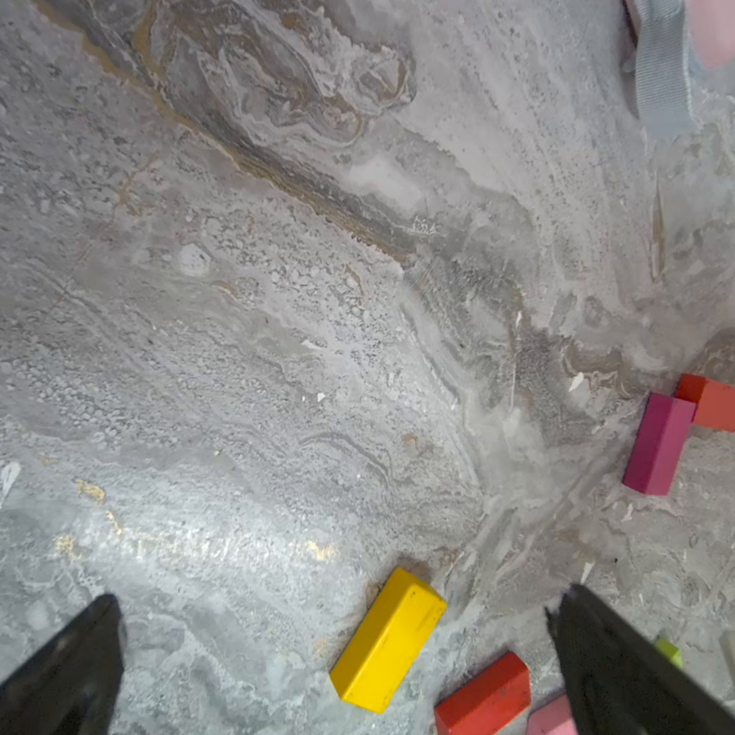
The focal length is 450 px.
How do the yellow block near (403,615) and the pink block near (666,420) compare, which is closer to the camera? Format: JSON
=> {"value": "yellow block"}
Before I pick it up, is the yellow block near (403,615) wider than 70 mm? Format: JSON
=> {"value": false}
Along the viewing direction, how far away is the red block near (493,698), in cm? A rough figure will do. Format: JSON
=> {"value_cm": 26}
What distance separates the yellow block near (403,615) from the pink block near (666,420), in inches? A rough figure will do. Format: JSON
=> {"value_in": 8}
